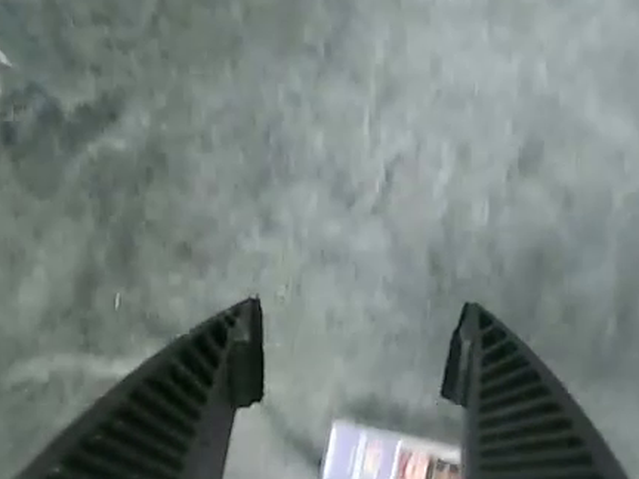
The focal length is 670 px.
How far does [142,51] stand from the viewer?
20.7 cm

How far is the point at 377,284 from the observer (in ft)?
0.650

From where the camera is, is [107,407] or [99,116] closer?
[107,407]

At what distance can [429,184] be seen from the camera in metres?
0.199

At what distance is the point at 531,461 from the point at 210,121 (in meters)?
0.145

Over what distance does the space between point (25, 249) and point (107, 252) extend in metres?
0.025

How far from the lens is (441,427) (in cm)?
19.5

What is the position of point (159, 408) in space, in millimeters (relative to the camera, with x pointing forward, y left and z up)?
(103, 24, -26)

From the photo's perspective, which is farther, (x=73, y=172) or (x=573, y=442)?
(x=73, y=172)

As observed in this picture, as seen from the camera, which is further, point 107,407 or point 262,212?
point 262,212

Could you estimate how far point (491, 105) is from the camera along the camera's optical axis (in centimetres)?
20.0

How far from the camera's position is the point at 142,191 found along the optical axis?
0.204 meters

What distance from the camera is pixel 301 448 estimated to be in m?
0.196

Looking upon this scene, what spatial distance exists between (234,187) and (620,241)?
4.54 inches

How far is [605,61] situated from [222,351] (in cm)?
14.9

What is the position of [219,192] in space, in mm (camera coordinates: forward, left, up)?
(203, 30, 14)

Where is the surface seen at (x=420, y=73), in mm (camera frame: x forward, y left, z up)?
(202, -31, 51)

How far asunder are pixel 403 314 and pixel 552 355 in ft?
0.145

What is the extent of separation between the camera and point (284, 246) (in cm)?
20.0

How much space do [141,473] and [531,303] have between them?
0.137 metres

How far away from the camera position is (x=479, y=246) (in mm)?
197
